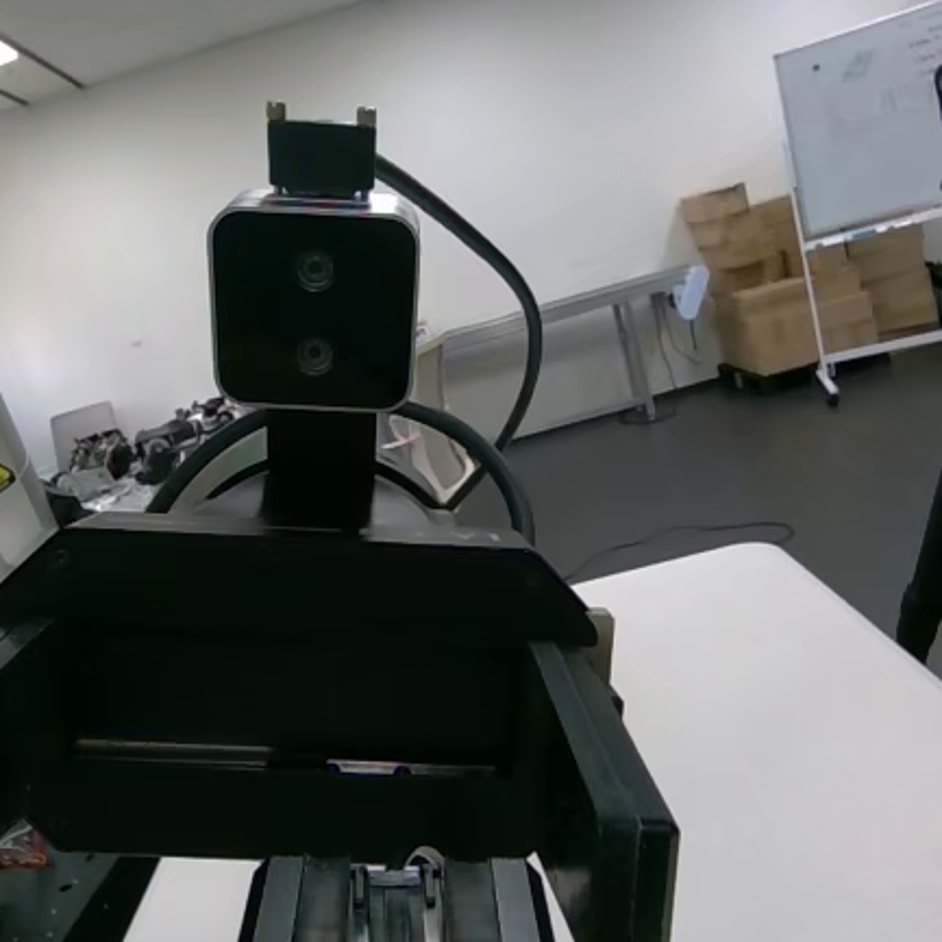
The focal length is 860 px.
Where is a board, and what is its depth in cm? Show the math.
Pixel: (866, 125)
Edge pixels: (857, 29), (889, 218)
Apparent span = sqrt((889 - 857)^2 + (218 - 29)^2) = 192 px
Actual span: about 79.4 cm
Depth = focal length * actual span / apparent span = 860 * 79.4 / 192 = 355.6 cm
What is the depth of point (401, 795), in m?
0.163
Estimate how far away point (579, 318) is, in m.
4.520
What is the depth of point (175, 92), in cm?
437.7
